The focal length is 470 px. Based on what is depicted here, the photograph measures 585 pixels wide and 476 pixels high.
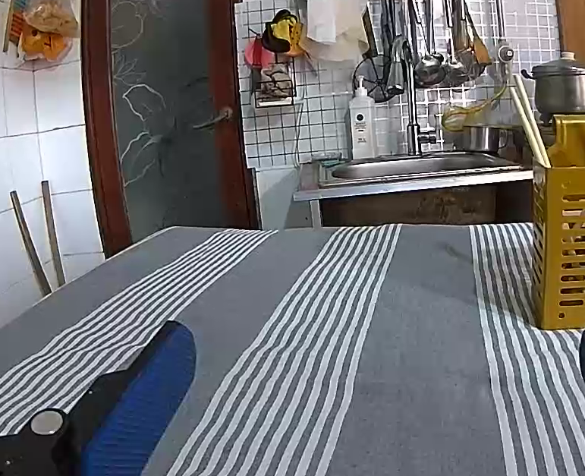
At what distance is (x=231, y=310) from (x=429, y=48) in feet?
4.455

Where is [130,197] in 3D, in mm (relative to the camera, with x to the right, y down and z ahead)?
(-641, -144, 1757)

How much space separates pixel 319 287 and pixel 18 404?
30.8 cm

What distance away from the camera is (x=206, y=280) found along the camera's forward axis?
20.55 inches

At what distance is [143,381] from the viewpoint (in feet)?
0.298

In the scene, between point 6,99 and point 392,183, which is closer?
point 392,183

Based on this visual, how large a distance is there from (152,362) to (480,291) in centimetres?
37.9

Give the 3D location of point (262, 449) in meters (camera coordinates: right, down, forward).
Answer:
(-0.021, 0.119, 0.246)

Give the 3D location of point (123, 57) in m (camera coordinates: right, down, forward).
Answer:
(-0.673, -0.661, 1.619)

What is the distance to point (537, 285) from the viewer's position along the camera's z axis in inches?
13.68

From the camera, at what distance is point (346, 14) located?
138.2 cm

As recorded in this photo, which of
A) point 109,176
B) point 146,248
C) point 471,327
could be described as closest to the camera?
point 471,327

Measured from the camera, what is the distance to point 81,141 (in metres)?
1.689

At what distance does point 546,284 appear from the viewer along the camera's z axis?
12.59 inches

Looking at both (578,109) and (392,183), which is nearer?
(392,183)

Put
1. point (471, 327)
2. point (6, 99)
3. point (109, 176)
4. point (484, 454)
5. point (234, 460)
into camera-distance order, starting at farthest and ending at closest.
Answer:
point (109, 176) > point (6, 99) > point (471, 327) > point (234, 460) > point (484, 454)

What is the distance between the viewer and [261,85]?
1.453m

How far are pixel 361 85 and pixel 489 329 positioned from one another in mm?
1329

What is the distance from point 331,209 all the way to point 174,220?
80.1 cm

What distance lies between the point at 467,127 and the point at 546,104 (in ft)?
1.022

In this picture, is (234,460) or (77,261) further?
(77,261)

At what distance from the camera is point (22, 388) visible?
12.15 inches

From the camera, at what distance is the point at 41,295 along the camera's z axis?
1.633 meters
